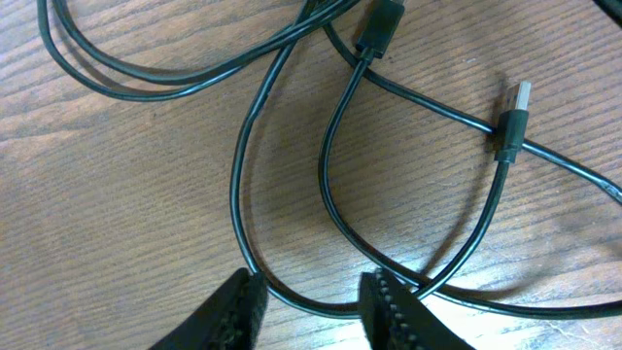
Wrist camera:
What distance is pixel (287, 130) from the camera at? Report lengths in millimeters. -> Approximately 168 millimeters.
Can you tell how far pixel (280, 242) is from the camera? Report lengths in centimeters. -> It's 16.5 centimeters away.
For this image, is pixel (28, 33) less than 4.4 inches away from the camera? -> No
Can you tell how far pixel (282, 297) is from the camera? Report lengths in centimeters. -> Roughly 16.2 centimeters.
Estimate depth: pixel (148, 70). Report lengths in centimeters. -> 18.3 centimeters, roughly.
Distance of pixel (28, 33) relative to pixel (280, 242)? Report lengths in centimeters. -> About 20.7 centimeters.
